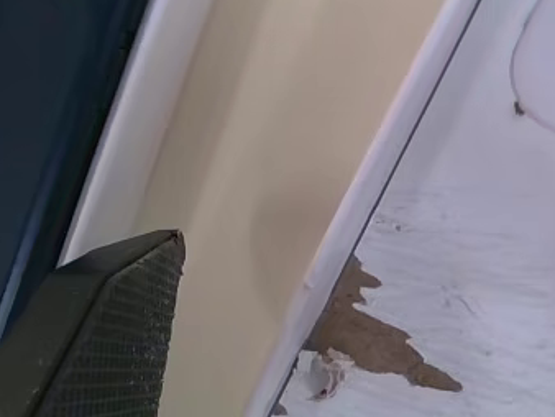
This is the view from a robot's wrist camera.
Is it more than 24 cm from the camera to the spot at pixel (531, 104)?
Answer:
no
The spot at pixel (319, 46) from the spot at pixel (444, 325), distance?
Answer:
about 6.1 cm
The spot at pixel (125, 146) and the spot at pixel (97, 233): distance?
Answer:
about 1.5 cm
